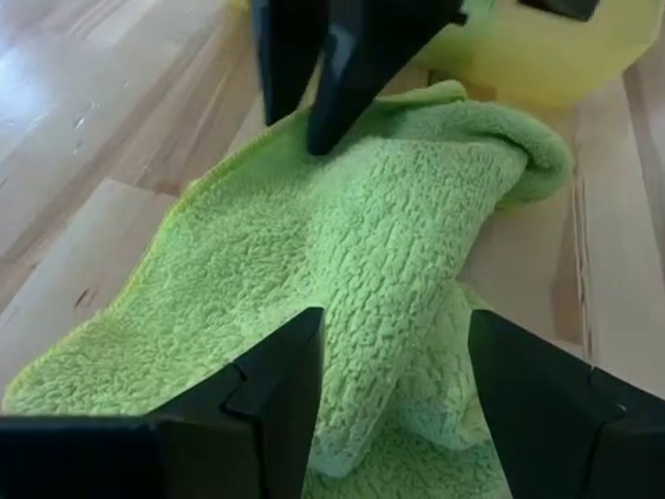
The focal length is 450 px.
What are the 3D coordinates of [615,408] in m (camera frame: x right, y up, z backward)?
(0.039, -0.022, -0.059)

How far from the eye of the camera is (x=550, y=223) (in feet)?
0.696

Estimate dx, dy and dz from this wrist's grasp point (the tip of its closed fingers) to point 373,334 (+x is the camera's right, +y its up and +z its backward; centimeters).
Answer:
(-0.6, -0.4, -1.9)

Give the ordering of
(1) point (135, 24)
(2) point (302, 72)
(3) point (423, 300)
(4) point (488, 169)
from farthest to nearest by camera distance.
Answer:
(1) point (135, 24)
(2) point (302, 72)
(4) point (488, 169)
(3) point (423, 300)

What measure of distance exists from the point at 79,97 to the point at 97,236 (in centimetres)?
8.8

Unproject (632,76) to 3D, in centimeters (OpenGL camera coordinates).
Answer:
(20.6, 11.8, -29.1)

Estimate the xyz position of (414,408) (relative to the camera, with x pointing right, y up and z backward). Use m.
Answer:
(0.026, -0.049, -0.136)

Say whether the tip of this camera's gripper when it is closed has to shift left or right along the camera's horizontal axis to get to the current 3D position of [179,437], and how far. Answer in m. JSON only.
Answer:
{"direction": "left", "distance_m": 0.031}

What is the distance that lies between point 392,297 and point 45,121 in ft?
0.632

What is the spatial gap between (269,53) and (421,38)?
59 millimetres

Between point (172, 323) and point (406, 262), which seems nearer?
point (406, 262)

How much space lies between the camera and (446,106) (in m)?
0.176

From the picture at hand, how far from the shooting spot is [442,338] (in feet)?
0.469

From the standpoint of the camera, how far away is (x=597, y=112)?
26.5cm

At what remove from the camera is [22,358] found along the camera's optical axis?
0.522ft

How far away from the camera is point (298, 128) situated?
0.191 meters

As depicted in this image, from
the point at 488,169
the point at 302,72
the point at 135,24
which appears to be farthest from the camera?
the point at 135,24

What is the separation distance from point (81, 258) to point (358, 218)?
0.112m

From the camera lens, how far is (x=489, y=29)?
21.5cm

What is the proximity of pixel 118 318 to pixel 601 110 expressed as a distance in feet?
0.941

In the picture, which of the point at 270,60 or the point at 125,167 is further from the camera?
the point at 125,167

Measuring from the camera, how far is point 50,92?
0.232m

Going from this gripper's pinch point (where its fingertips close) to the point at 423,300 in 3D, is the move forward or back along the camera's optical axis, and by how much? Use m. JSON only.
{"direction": "forward", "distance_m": 0.022}

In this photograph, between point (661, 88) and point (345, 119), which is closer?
point (345, 119)

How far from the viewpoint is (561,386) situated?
2.59 inches

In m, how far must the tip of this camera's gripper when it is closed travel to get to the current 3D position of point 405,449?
0.060

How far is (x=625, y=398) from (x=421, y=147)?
11.5 cm
